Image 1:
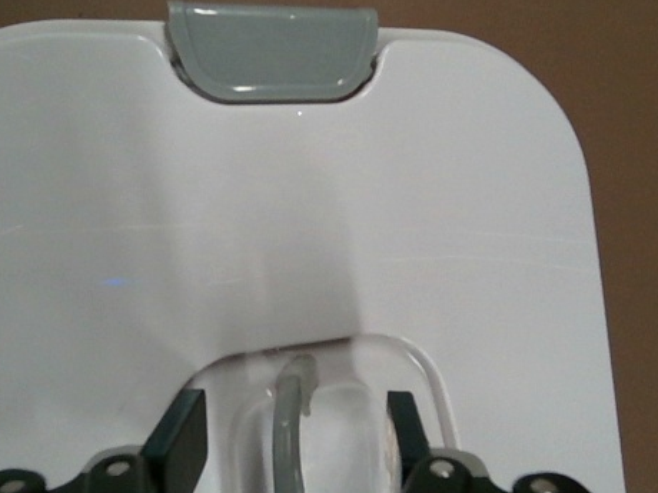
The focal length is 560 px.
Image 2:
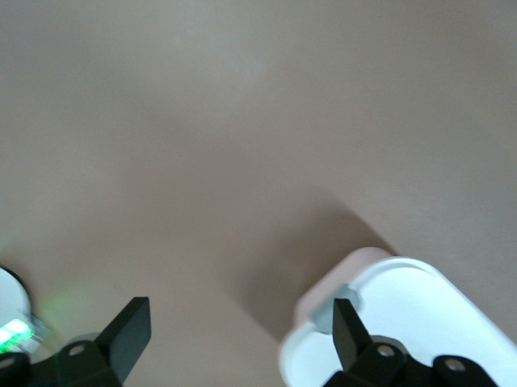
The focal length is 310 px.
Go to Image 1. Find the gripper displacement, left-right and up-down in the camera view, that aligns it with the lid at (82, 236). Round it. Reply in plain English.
You point straight at the lid at (82, 236) after moving 6 centimeters left and 6 centimeters up.
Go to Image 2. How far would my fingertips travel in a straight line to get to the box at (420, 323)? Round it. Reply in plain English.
The gap from the gripper tips to the box at (420, 323) is around 30 centimeters.
